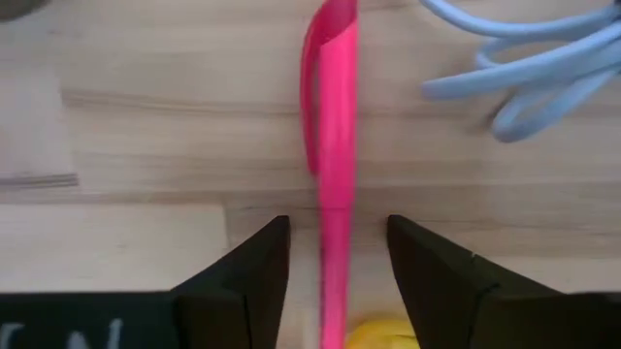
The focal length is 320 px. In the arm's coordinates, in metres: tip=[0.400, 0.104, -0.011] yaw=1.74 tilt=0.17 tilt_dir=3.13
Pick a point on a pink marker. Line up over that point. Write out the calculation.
Pink marker: pixel (331, 42)
Where the gripper would land: (342, 231)
Error right in the picture ≈ -0.005 m
Error up in the picture ≈ 0.060 m
Picture right, in the arm's axes = (cos(yaw), sin(yaw)) = (cos(1.74), sin(1.74)) = (-0.168, 0.986)
Picture up, in the arm's axes = (-sin(yaw), cos(yaw)) = (-0.986, -0.168)
Move = error right * picture right + error up * picture up = -0.005 * (-0.168, 0.986) + 0.060 * (-0.986, -0.168) = (-0.058, -0.015) m
Goal = tip + move = (0.400, 0.104) + (-0.058, -0.015) = (0.342, 0.089) m
Distance to move = sqrt((-0.058)^2 + (-0.015)^2) = 0.060 m
Lined up already (within 0.02 m)? 0.060 >= 0.02, so no
